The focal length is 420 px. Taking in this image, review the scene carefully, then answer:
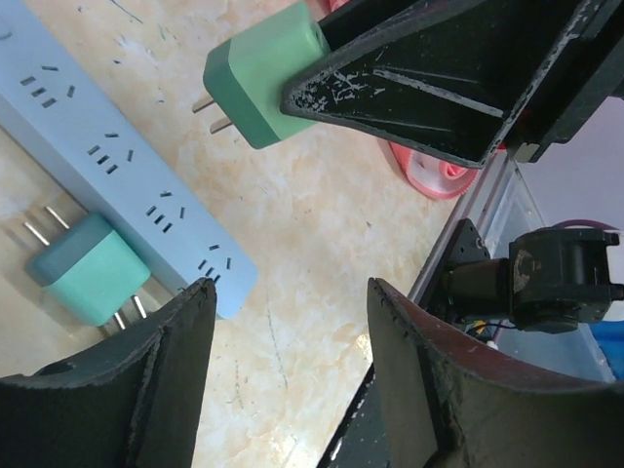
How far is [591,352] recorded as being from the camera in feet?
2.49

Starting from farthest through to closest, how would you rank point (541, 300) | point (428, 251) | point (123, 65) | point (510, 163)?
point (510, 163)
point (428, 251)
point (541, 300)
point (123, 65)

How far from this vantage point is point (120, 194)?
0.22 m

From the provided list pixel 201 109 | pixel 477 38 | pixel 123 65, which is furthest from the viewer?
pixel 201 109

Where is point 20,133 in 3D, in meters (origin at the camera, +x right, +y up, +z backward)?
(-0.143, 0.050, -0.198)

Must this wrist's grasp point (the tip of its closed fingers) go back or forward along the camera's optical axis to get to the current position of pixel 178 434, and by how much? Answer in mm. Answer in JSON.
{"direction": "back", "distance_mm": 52}

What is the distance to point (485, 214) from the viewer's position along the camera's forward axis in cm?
57.4

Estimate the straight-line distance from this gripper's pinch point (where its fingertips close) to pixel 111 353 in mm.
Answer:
76

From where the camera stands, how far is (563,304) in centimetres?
36.0

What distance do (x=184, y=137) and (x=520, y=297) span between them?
31.0 cm

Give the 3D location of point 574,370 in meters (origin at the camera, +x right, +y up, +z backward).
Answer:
(0.420, -0.220, -0.691)

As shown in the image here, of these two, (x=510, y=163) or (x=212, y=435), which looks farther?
(x=510, y=163)

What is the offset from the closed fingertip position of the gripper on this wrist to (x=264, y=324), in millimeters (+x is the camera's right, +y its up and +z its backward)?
(-27, -45, -153)

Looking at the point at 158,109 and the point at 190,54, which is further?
the point at 190,54

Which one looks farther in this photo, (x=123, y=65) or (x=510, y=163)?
(x=510, y=163)

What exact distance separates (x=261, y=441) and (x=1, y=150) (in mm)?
235

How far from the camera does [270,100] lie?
0.529 ft

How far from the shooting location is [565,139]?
151mm

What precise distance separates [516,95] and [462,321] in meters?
0.35

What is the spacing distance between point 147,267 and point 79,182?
0.184 ft

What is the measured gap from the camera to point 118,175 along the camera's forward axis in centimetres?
21.7

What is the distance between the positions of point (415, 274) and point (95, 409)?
1.356ft

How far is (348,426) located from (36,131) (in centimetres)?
29.9

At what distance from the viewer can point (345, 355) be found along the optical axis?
1.159 feet

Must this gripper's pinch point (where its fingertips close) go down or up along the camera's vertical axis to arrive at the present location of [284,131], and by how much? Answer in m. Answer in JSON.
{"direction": "up", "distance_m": 0.061}

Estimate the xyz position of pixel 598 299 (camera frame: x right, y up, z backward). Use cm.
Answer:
(22.7, -5.2, -34.4)

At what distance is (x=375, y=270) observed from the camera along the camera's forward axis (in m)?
0.40
